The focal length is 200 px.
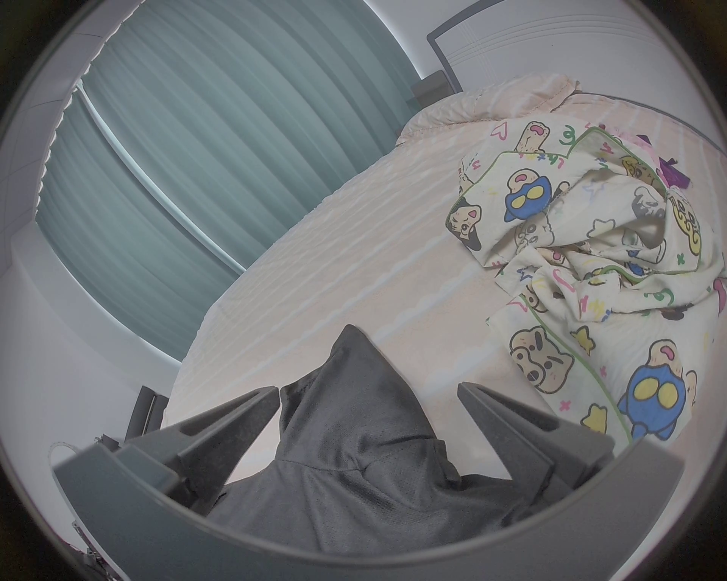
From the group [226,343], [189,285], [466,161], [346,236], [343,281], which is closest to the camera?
[466,161]

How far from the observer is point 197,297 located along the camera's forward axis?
135.2 centimetres

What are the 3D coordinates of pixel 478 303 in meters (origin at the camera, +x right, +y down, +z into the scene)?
(0.107, 0.012, 0.164)

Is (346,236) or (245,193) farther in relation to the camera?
(245,193)

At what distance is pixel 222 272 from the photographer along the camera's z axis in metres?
1.297

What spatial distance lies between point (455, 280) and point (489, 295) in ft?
0.138

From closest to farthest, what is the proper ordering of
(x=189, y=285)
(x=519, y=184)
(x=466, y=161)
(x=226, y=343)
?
(x=519, y=184) < (x=466, y=161) < (x=226, y=343) < (x=189, y=285)

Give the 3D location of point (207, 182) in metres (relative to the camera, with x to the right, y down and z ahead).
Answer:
(-0.984, -0.686, 0.938)

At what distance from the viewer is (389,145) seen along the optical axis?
1.101 metres

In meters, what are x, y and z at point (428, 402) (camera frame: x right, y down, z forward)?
(0.052, 0.089, 0.139)

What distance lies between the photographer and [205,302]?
1.392 meters

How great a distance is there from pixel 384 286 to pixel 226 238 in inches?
54.68

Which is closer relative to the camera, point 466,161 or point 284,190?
point 466,161

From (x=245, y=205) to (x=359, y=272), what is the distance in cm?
120.9

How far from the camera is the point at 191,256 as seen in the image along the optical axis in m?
1.159

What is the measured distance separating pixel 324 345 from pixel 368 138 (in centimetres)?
131.1

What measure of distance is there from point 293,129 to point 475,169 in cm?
123.2

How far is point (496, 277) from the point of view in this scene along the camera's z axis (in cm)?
15.2

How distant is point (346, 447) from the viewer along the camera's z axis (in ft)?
0.426

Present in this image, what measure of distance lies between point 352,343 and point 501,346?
14.7 cm

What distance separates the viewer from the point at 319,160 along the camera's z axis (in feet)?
3.494

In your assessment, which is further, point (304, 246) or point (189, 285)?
point (189, 285)

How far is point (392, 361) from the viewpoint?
182mm
